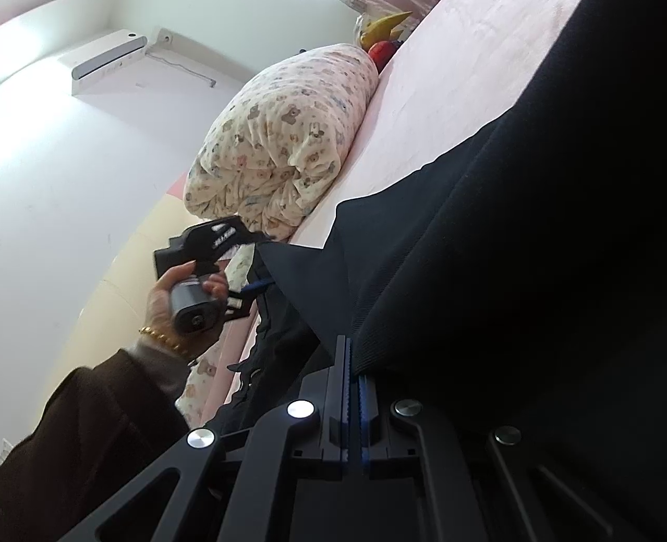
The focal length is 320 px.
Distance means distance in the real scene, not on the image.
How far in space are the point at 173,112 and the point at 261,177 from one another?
1528 millimetres

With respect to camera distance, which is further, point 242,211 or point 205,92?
point 205,92

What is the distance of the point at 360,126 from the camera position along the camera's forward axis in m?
0.736

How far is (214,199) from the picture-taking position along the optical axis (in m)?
0.854

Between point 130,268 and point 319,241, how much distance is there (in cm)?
96.2

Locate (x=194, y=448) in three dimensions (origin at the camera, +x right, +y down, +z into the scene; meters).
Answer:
(-0.033, 0.041, 0.062)

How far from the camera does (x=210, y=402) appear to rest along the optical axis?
57.7 centimetres

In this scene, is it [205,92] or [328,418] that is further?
[205,92]

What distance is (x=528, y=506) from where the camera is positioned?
39 mm

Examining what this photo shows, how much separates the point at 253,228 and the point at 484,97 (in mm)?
706

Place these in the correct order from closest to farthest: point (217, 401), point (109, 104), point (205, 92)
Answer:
point (217, 401) < point (109, 104) < point (205, 92)

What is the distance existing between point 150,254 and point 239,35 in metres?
1.942

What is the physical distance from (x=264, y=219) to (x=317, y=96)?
35.0 cm

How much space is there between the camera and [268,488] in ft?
0.166

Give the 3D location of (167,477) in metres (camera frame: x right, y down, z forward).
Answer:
(-0.037, 0.045, 0.053)

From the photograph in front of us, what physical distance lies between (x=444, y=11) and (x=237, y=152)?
0.627 metres

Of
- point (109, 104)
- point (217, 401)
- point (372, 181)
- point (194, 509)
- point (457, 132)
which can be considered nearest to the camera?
point (194, 509)

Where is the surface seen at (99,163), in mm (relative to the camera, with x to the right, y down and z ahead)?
(-1244, -549, 1297)

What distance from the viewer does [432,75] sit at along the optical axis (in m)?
0.400

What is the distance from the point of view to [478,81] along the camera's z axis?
0.243 m

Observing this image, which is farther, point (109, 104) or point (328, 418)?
point (109, 104)

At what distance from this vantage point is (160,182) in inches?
56.88

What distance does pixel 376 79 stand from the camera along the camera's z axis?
3.020ft
